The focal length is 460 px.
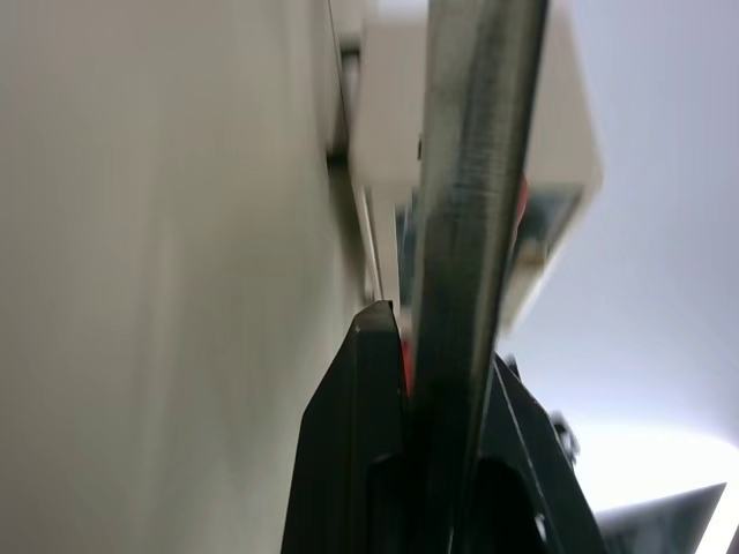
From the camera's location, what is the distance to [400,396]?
0.205 feet

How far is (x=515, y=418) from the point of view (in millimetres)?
64

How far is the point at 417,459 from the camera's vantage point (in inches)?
2.29

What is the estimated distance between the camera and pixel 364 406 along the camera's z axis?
61mm

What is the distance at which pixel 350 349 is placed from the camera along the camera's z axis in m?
0.071

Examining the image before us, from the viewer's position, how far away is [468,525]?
5.9 centimetres

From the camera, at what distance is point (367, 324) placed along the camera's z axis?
75 millimetres

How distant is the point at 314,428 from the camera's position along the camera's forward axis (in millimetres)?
61
